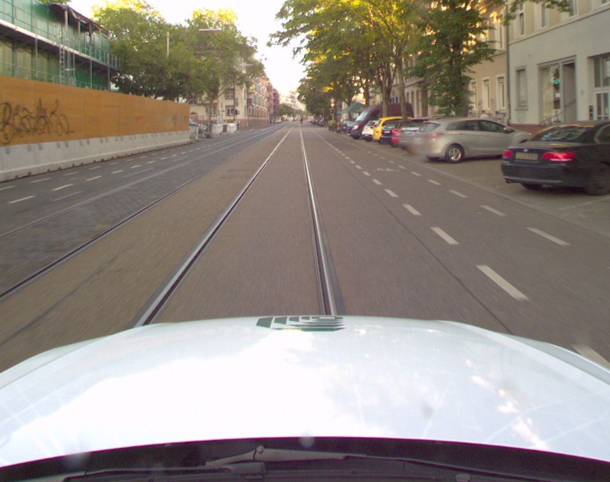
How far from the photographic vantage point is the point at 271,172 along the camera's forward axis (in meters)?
15.4

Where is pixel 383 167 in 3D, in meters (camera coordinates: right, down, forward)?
(2.49, -2.35, 16.89)

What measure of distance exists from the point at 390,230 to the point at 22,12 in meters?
27.7

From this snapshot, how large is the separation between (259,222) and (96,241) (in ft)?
7.38

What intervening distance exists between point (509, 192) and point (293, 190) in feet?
14.6

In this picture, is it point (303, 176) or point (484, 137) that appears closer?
point (303, 176)

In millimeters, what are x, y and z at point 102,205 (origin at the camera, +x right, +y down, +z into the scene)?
(-3893, -691, 10154)

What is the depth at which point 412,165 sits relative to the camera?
17380mm

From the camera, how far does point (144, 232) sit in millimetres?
7609

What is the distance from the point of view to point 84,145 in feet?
67.2

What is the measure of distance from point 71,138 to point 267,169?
8319 mm

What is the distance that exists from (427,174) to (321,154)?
8855 millimetres

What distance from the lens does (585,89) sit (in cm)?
1919

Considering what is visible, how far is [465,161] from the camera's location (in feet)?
58.7

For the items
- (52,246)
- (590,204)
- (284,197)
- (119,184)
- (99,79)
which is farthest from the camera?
(99,79)

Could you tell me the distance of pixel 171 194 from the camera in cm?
1154

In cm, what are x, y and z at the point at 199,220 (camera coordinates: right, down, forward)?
(-166, -34, 841)

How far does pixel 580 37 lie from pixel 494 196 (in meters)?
12.4

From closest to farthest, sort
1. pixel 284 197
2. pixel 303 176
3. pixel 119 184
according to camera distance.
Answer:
pixel 284 197 → pixel 119 184 → pixel 303 176

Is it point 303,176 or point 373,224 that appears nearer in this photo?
point 373,224

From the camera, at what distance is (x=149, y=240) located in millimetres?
7063

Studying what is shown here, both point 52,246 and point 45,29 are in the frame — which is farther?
point 45,29

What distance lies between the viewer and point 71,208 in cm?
989
